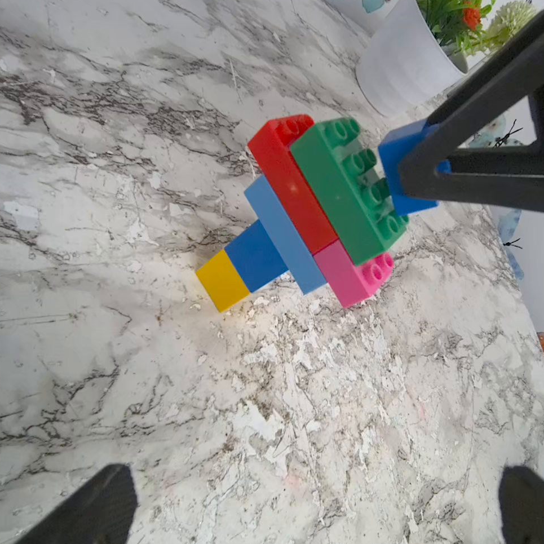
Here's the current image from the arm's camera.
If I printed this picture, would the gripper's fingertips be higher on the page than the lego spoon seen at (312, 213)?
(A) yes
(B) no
B
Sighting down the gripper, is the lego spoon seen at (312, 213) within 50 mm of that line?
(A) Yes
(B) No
A
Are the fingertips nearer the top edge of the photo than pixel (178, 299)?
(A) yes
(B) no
B
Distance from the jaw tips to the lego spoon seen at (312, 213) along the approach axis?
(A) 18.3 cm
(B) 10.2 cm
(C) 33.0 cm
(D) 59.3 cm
B
